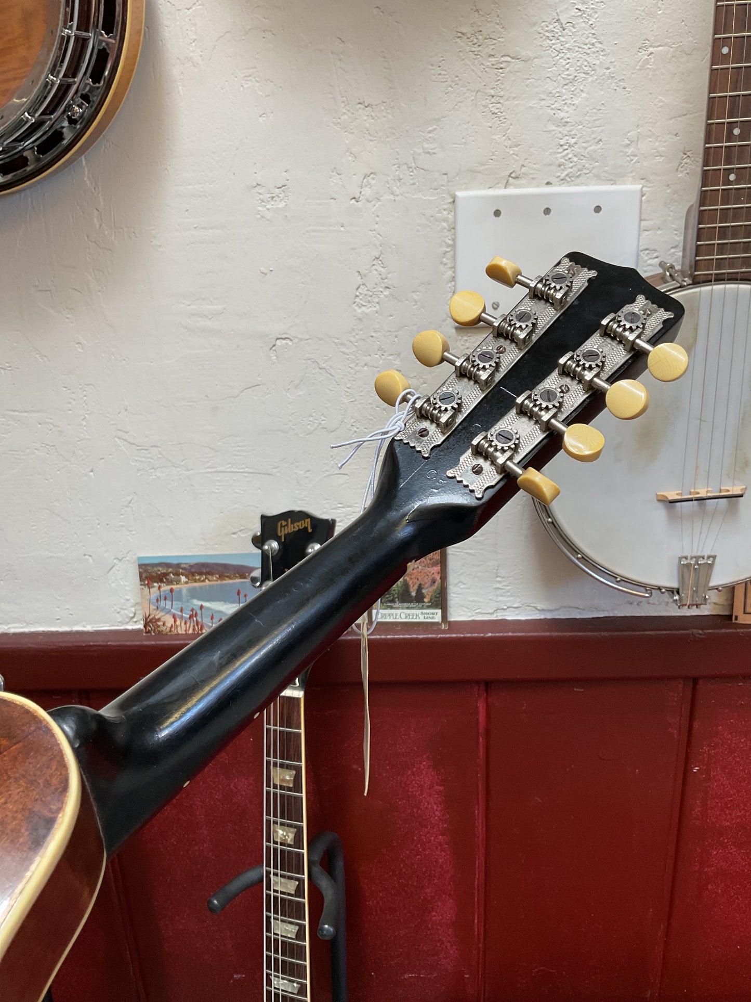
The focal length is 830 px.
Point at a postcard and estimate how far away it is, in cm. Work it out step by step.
Pixel: (193, 590)
Edge pixels: (141, 604), (259, 566)
Apparent span = sqrt((259 - 141)^2 + (604 - 566)^2) = 124 px
Physical span ≈ 11.2 cm
Distance from the camera = focal length * physical span / apparent span = 830 * 11.2 / 124 = 75.0 cm
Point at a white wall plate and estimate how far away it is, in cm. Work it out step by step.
Pixel: (541, 233)
Edge pixels: (457, 248), (639, 210)
Apparent span = sqrt((639 - 457)^2 + (248 - 210)^2) = 186 px
Physical span ≈ 14.6 cm
Distance from the camera = focal length * physical span / apparent span = 830 * 14.6 / 186 = 65.2 cm
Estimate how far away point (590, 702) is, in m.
0.761
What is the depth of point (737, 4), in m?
0.554
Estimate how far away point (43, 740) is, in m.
0.372
